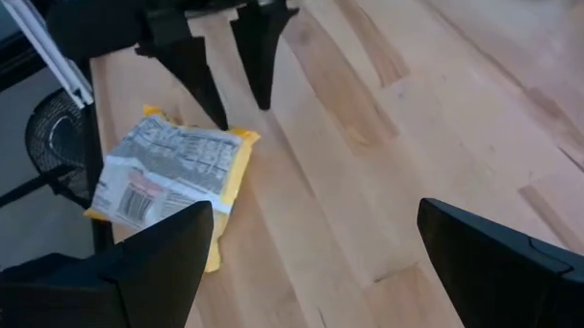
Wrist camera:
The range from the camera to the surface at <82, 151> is 35.0cm.
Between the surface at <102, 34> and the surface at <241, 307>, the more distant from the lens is the surface at <241, 307>.
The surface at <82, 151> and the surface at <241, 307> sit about 25.5cm from each other.
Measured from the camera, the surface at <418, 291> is 21.4cm away.
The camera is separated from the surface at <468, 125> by 25.0cm.
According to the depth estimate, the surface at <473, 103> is 25.5cm from the camera.
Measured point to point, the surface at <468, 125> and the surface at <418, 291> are 13.5cm apart.
